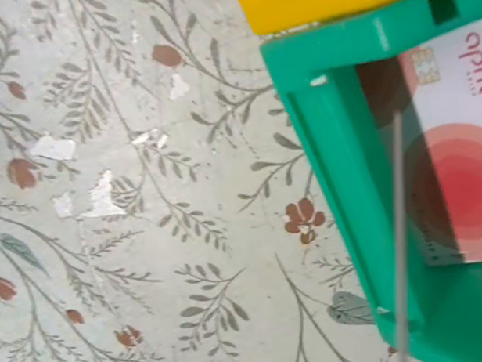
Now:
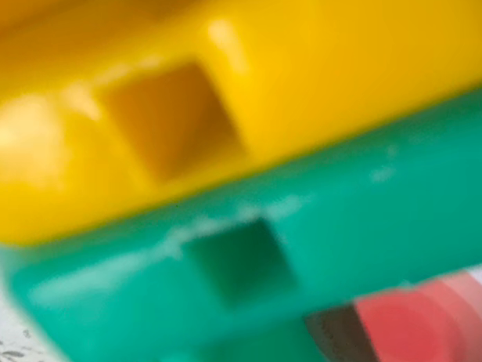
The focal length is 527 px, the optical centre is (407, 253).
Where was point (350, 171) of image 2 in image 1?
out of view
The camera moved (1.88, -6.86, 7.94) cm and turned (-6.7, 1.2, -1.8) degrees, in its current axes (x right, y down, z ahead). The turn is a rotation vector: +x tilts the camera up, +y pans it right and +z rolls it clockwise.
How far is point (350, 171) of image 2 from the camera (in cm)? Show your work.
In image 1: out of view, so can't triangulate
Estimated depth ~ 3.4 cm
